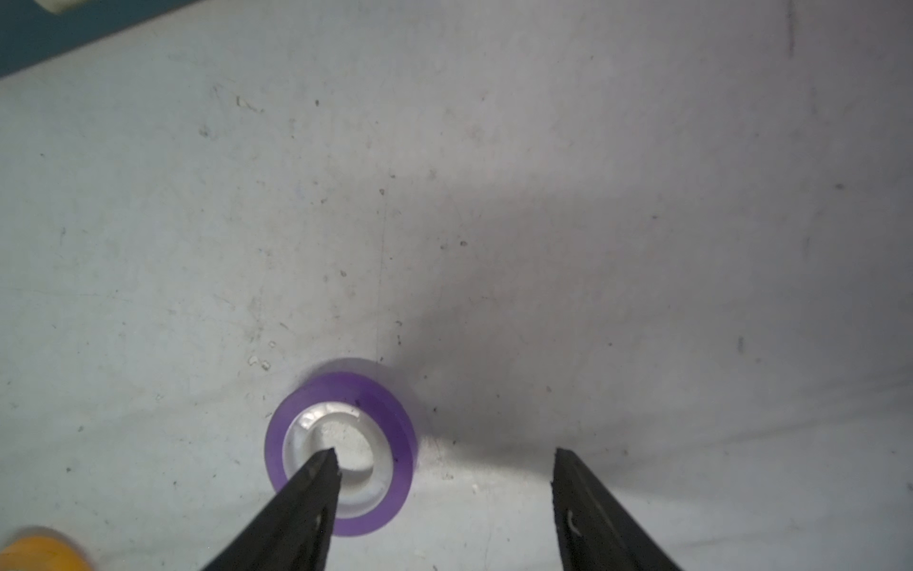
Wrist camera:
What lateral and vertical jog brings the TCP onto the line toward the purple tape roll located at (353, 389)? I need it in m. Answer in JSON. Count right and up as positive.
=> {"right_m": -0.032, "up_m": 0.010}
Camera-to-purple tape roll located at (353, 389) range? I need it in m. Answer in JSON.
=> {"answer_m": 0.109}
